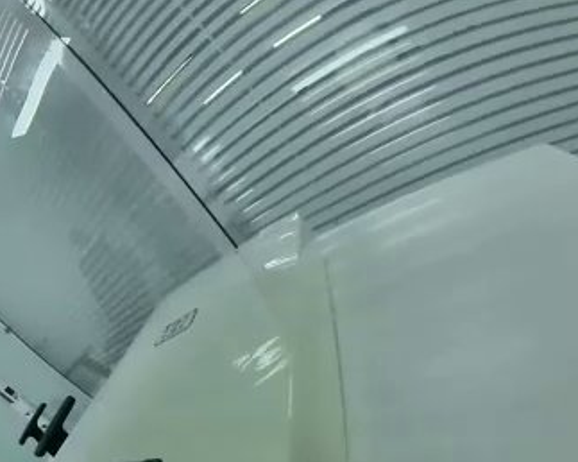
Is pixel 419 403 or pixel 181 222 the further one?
pixel 181 222

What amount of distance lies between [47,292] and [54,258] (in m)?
0.149

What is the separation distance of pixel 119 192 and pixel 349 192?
0.379m

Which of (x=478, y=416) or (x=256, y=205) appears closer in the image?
(x=478, y=416)

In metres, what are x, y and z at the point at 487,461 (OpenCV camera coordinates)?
(0.080, 0.078, 0.066)

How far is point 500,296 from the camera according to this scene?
0.436ft

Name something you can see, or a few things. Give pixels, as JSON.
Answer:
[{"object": "sheet", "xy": [233, 402]}]

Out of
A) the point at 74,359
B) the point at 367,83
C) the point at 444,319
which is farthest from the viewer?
the point at 74,359

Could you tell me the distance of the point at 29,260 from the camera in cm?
52.6

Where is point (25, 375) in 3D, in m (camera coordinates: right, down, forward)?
(-1.243, 0.573, 0.792)

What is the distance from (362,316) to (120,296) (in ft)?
1.863

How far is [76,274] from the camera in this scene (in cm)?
52.7

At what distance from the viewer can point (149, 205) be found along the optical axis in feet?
1.446

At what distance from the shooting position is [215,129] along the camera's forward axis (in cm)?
38.4

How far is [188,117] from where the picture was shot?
38.0 cm

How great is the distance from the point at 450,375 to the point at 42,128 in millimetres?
653

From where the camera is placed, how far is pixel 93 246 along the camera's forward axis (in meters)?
0.488

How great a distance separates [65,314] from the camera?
589 mm
